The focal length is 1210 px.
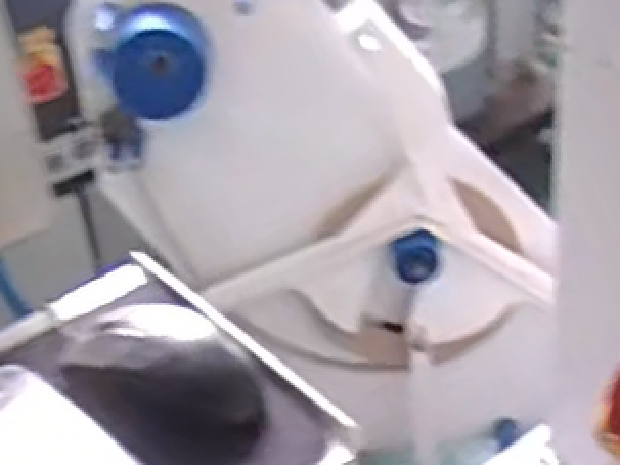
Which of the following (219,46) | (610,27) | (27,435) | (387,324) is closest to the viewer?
(27,435)

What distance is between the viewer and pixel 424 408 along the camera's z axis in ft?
5.989

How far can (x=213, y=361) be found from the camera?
59.5cm

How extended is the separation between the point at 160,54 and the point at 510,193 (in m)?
0.516

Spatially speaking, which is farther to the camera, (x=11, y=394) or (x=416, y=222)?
(x=416, y=222)

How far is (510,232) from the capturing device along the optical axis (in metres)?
1.651

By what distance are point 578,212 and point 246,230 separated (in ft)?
2.483

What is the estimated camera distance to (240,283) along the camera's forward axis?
1.697 meters

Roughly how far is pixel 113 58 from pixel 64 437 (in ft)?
3.331

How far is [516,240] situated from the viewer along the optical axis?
165.7 centimetres

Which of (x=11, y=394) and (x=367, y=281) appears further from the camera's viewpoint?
(x=367, y=281)

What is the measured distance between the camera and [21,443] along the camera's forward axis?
1.797 feet

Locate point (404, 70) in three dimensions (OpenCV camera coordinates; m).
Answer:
(0.118, -0.202, 1.515)

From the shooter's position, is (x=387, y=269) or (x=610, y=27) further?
(x=387, y=269)

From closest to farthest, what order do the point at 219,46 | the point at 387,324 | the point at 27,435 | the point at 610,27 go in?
1. the point at 27,435
2. the point at 610,27
3. the point at 219,46
4. the point at 387,324

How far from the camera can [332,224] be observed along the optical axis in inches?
64.81

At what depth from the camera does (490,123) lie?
102.63 inches

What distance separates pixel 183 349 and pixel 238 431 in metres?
0.049

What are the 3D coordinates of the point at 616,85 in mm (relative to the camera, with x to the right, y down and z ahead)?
(221, -106, 874)

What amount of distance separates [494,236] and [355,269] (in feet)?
0.642

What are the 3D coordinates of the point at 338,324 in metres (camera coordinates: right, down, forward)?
(0.041, 0.131, 1.713)

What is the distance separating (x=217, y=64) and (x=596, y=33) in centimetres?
73.9

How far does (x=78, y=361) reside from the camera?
0.608 m
